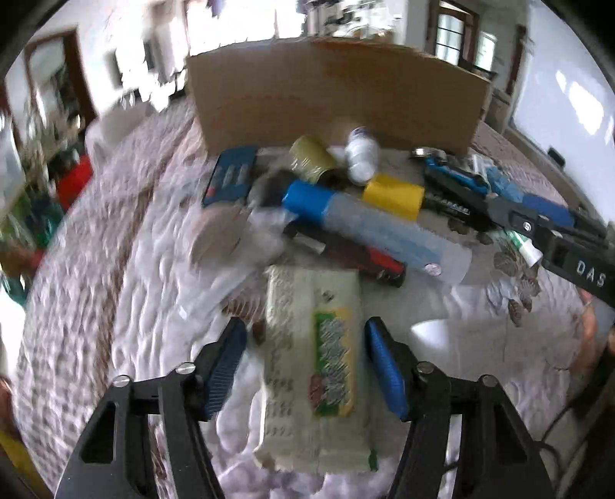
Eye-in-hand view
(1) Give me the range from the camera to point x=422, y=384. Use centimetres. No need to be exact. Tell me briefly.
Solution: Around 7 cm.
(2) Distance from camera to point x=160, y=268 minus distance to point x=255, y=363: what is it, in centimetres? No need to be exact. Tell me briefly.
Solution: Roughly 4 cm.
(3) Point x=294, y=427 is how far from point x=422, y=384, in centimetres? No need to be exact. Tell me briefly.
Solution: Around 6 cm, point to point.
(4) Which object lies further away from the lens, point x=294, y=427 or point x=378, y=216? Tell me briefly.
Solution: Point x=378, y=216, I'd say.
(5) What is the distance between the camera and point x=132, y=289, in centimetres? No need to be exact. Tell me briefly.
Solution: 14 cm or so.
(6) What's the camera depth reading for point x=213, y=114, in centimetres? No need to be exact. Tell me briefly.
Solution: Around 19 cm.
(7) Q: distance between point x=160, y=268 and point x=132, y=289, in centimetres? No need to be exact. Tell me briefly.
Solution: Best guess: 3 cm.
